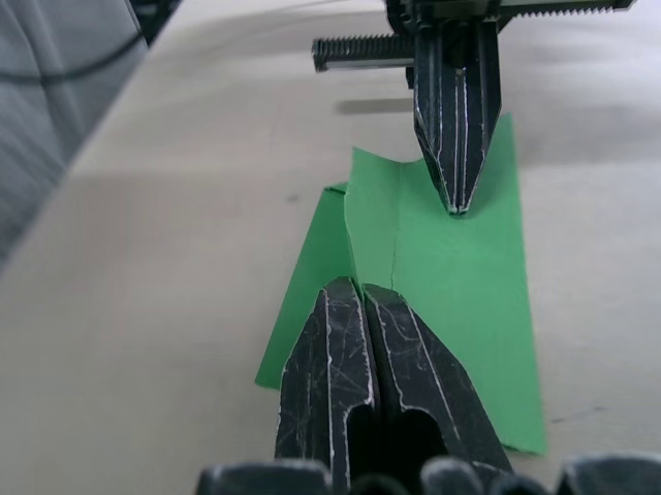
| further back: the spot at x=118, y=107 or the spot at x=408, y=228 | the spot at x=118, y=107 |
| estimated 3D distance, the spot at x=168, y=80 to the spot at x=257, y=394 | 20 cm |
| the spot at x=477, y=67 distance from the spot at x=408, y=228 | 7 cm |
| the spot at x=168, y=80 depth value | 23 cm |
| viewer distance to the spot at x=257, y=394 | 11 cm |
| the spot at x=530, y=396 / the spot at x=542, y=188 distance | 8 cm |
